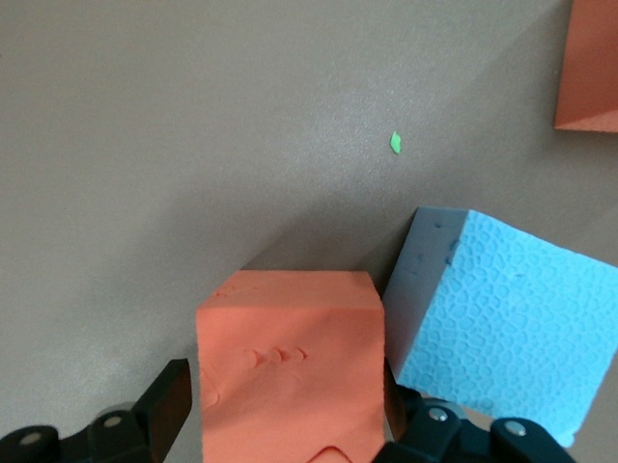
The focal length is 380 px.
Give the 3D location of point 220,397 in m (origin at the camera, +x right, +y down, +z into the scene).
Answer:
(-0.030, 0.055, 0.124)

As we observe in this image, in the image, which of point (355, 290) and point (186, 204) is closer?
point (355, 290)

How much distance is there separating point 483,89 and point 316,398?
147 millimetres

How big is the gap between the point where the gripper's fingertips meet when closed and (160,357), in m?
0.066

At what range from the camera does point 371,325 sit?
4.75 inches

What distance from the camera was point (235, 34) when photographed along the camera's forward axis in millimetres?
167

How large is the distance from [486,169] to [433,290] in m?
0.081

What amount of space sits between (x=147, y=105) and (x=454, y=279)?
0.495 feet

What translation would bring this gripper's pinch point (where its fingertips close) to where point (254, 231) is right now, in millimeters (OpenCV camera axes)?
(-16, -60, 11)

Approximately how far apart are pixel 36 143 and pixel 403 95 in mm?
172

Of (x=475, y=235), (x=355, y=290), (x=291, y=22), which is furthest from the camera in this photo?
(x=291, y=22)

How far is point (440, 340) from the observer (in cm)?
11.8

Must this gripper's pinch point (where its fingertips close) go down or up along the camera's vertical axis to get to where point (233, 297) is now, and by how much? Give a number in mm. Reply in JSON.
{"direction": "up", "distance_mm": 36}

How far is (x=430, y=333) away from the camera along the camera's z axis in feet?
0.385

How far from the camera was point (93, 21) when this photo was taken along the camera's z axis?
168 mm

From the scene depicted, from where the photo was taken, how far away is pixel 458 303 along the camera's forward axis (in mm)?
116

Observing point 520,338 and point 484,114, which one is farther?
point 484,114

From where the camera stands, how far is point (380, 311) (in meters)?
0.120

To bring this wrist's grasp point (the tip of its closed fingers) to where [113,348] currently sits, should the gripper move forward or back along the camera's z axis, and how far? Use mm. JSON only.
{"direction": "forward", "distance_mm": 19}

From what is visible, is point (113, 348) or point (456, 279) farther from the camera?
point (113, 348)

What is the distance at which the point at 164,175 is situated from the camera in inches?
6.84

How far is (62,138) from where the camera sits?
173 mm

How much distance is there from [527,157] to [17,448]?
20.8 centimetres

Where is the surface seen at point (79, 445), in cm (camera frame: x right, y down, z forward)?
(-6.5, 5.9, 10.3)

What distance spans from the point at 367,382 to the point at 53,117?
18.0 cm

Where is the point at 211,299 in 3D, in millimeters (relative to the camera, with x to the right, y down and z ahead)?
(-35, 24, 133)

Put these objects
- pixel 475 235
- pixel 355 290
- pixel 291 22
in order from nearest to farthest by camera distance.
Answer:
1. pixel 475 235
2. pixel 355 290
3. pixel 291 22
